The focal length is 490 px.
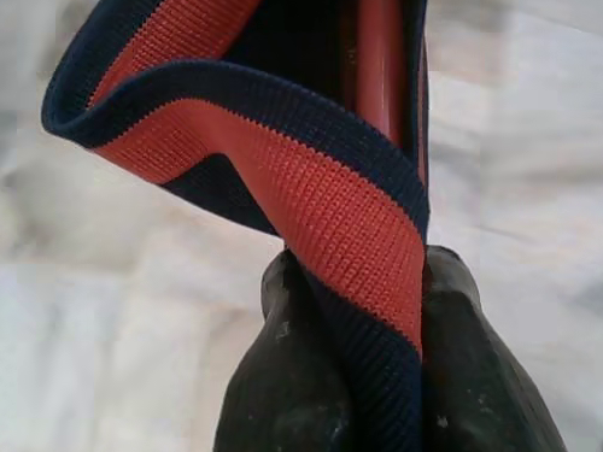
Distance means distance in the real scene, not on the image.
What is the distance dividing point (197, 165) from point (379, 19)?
0.131 ft

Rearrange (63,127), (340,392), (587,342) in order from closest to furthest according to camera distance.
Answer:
(340,392) < (63,127) < (587,342)

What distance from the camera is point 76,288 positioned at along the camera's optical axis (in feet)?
2.623

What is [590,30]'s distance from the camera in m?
0.932

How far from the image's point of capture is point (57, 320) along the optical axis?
0.776 meters

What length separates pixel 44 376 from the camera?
73.1 centimetres

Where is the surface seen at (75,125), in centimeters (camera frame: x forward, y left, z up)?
(7.8, 3.5, 1.5)

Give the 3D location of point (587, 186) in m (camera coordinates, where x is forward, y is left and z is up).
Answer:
(0.797, -0.483, 0.067)

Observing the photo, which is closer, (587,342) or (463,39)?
(587,342)

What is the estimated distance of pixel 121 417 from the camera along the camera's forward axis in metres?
0.686

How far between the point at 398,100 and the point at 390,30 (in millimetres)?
12

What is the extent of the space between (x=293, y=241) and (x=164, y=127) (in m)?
0.028

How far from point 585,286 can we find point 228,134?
79.1 cm

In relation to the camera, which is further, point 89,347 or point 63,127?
point 89,347

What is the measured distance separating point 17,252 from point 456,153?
0.767 m

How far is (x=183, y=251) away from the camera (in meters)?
0.804

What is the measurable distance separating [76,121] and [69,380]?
0.752 meters

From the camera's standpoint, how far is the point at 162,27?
7.9 centimetres

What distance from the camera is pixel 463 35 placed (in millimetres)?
956

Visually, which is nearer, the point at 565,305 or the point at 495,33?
the point at 565,305

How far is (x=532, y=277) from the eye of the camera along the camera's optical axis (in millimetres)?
728

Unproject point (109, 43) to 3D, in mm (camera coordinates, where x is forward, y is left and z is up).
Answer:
(79, 30, 29)

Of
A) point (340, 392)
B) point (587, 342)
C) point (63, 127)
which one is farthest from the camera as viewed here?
point (587, 342)
